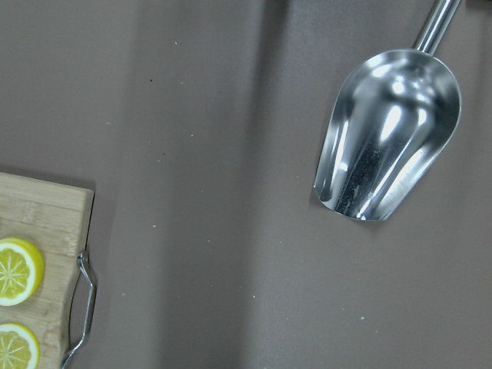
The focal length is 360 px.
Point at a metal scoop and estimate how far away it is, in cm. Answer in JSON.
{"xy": [395, 115], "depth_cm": 30.2}
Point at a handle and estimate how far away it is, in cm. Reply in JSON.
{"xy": [427, 41], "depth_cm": 32.0}
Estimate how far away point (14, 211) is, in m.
0.344
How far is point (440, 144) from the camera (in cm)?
30.0
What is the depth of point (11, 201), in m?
0.344
